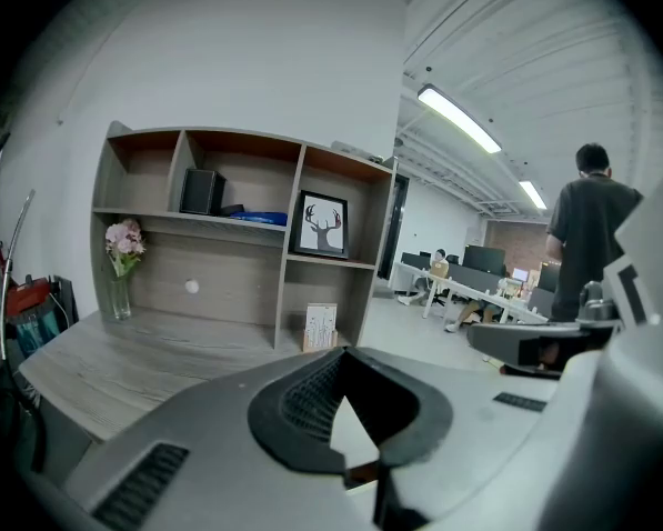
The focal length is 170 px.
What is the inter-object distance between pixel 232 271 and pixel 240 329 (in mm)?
188

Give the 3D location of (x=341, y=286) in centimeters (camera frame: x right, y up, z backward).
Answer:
(3.6, -7.4, -59.5)

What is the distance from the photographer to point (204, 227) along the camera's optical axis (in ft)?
1.402

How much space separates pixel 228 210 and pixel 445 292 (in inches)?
145.14

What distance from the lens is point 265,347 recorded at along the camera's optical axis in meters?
0.441

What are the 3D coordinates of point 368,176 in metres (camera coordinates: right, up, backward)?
(0.111, 0.276, -0.473)

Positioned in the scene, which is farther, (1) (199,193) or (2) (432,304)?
(2) (432,304)

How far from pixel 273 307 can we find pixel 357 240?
0.365m

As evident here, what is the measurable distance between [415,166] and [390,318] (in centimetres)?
305.3

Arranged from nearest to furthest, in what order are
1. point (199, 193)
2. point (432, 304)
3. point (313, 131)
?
point (199, 193) < point (313, 131) < point (432, 304)

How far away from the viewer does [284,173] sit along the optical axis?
469 mm

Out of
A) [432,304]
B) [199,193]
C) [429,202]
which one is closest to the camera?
[199,193]

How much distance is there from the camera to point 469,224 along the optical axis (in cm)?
374.1

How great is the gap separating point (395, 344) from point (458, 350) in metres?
0.855

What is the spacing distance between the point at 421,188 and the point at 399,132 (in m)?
1.754

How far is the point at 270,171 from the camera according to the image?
0.458 meters

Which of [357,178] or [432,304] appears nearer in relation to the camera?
[357,178]

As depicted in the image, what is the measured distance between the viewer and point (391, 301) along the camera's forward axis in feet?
10.150

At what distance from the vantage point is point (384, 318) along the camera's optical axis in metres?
2.342

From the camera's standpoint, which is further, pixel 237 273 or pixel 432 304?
pixel 432 304

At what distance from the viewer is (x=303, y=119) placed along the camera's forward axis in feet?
1.445

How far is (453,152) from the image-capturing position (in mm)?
2065

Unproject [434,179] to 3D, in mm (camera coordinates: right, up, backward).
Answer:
(2224, 1880, -3043)
